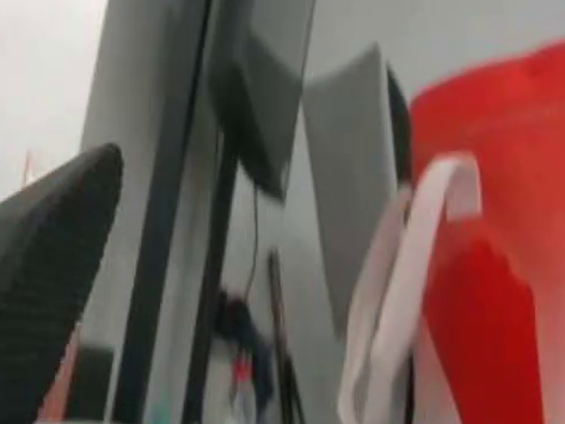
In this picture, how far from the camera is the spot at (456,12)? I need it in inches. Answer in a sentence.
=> The camera is separated from the spot at (456,12) by 105.2in.
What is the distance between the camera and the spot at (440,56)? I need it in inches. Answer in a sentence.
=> The camera is separated from the spot at (440,56) by 105.1in.
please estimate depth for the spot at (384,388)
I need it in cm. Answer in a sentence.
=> The spot at (384,388) sits 31.0cm from the camera.
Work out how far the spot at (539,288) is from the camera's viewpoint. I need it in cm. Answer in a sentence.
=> The depth of the spot at (539,288) is 25.0cm.
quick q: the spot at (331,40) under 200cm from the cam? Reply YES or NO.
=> NO
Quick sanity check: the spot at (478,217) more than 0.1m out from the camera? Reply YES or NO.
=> YES
